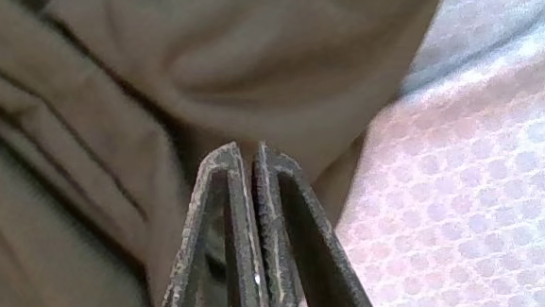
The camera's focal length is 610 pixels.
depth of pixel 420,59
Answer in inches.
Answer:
8 inches
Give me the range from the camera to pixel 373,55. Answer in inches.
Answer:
7 inches
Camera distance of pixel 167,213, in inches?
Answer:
8 inches
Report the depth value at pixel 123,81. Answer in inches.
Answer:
8 inches
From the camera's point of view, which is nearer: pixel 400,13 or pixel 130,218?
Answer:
pixel 400,13
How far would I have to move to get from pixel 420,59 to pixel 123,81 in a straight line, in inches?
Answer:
4 inches
